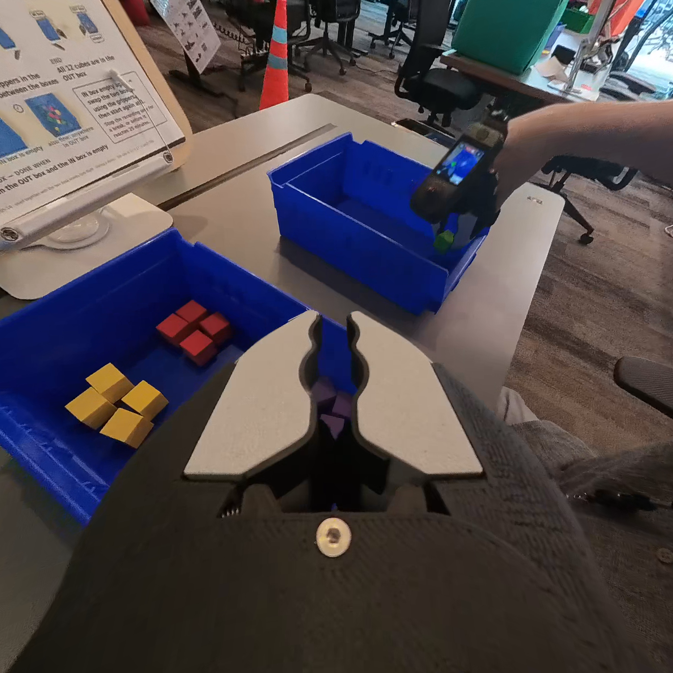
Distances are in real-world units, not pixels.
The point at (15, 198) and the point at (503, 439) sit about 43.3 cm from each other.
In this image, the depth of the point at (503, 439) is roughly 7.0 cm.
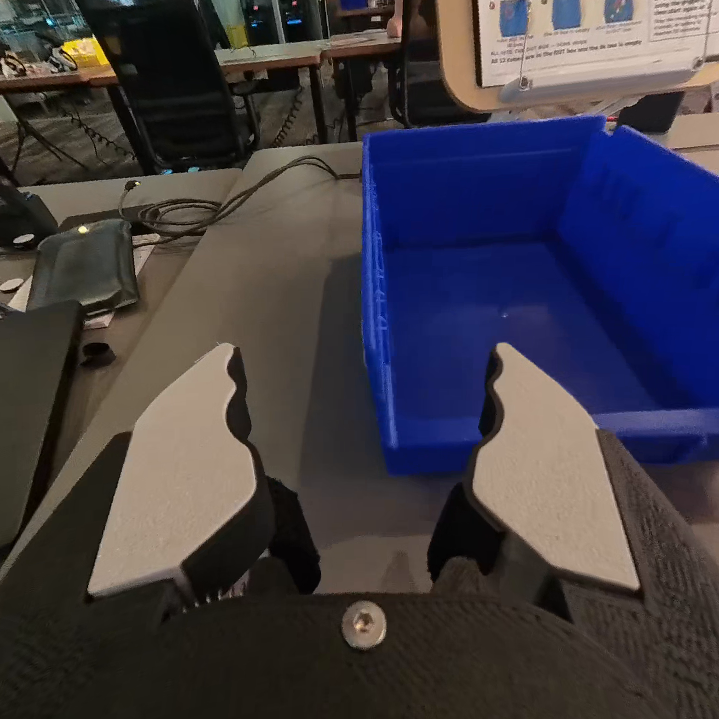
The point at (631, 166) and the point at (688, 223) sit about 8.0 cm from each other.
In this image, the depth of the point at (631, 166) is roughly 28.5 cm.
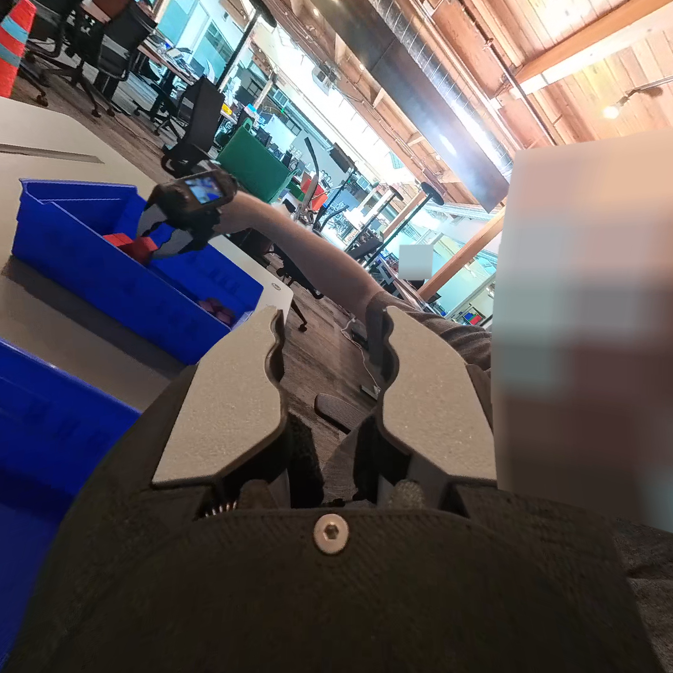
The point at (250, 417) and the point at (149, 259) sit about 51.8 cm from each other.
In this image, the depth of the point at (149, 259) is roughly 48.0 cm.
